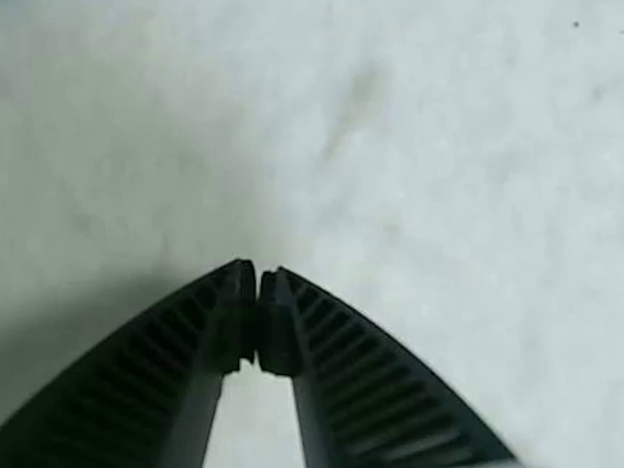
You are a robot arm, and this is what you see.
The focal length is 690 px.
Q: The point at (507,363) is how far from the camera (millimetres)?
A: That's 165 millimetres.
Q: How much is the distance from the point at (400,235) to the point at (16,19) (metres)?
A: 0.10 metres
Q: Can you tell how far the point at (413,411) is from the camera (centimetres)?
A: Its depth is about 10 centimetres.
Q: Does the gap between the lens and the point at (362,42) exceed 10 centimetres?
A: Yes.
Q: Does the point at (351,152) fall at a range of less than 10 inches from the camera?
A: Yes.
